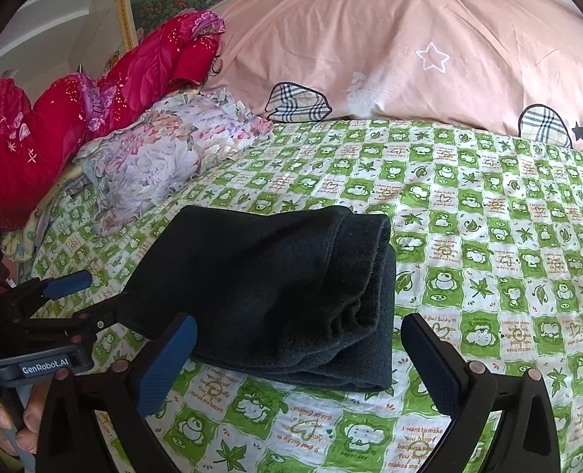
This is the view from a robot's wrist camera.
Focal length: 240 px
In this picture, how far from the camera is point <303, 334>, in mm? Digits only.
126
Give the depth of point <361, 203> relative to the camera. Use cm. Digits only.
31
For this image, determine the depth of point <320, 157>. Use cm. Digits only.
40
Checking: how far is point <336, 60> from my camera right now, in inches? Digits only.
15
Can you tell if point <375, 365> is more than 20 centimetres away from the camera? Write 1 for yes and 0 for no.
0
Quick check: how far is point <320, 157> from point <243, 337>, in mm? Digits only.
328
